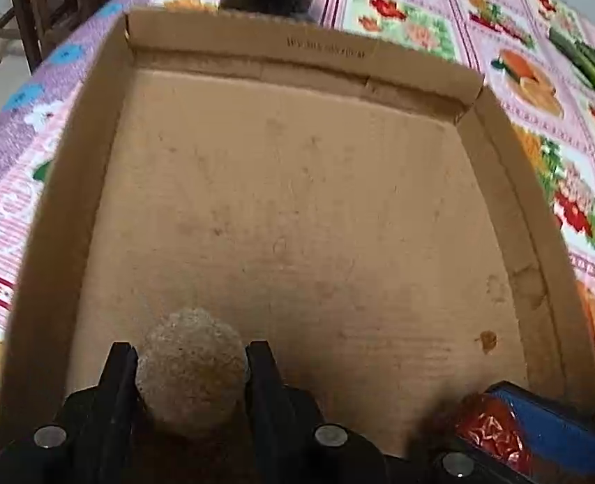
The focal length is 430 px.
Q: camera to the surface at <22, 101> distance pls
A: 180 millimetres.
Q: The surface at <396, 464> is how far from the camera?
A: 78 millimetres.
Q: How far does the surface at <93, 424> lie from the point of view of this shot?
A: 76 millimetres.
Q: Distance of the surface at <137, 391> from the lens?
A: 99 millimetres.
